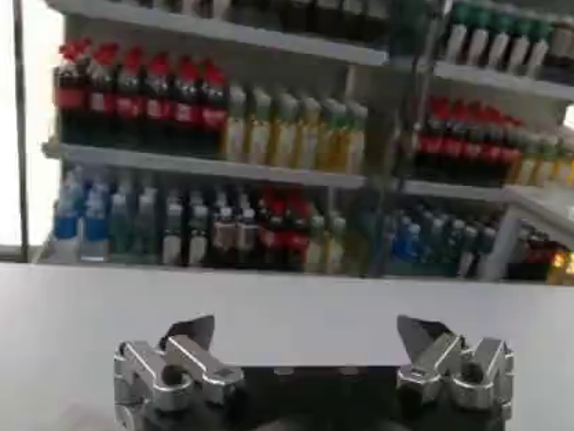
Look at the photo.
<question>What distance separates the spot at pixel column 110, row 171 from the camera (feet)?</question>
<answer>4.6 feet from the camera.</answer>
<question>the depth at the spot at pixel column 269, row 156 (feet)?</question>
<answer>The depth is 4.3 feet.</answer>
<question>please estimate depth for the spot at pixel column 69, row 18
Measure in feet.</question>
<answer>The spot at pixel column 69, row 18 sits about 4.5 feet away.</answer>
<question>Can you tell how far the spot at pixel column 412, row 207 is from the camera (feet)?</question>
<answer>I'd say 5.3 feet.</answer>
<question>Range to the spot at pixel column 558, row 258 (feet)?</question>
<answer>The depth is 5.4 feet.</answer>
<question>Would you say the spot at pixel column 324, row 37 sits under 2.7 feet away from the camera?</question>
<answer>no</answer>
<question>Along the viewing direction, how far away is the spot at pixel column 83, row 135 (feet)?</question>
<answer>The camera is 3.9 feet from the spot at pixel column 83, row 135.</answer>
